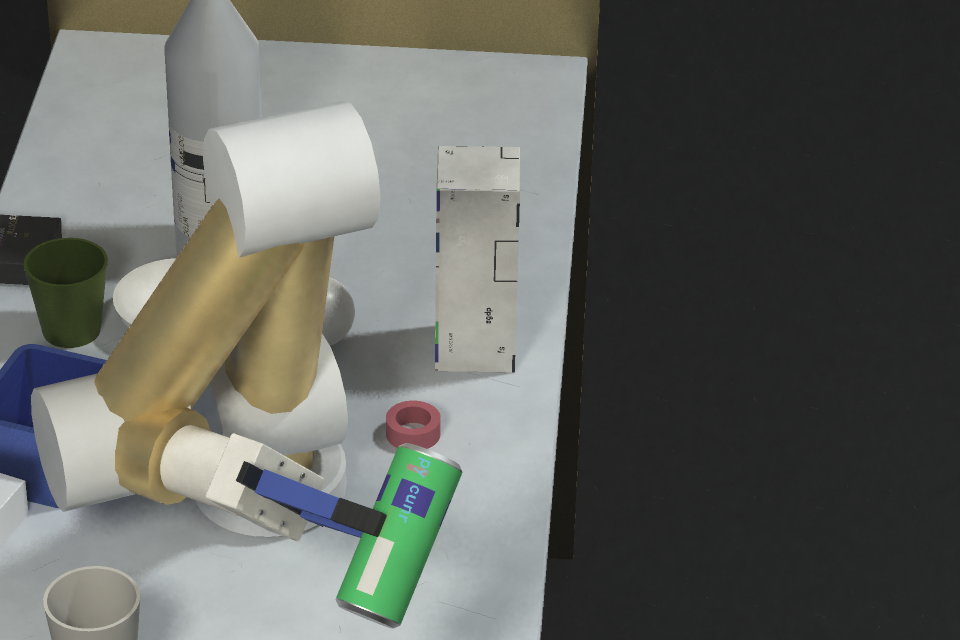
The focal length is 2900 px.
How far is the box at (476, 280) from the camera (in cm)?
278.4
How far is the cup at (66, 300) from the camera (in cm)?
274.0
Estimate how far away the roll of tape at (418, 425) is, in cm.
257.8
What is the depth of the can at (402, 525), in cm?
217.1
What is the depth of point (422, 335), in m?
2.741
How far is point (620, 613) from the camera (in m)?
3.503
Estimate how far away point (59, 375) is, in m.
2.593
